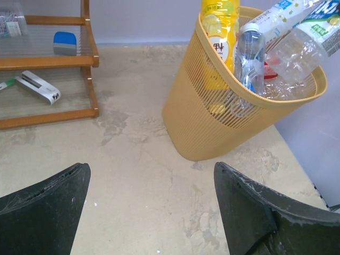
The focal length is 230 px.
If the hand keeps moving straight where it points, how far until the fingertips are level with the bin seen at (193, 122)?
26.3 centimetres
Which side of the fingers is the bin seen at (193, 122) on, and how far over?
7.6 centimetres to the right
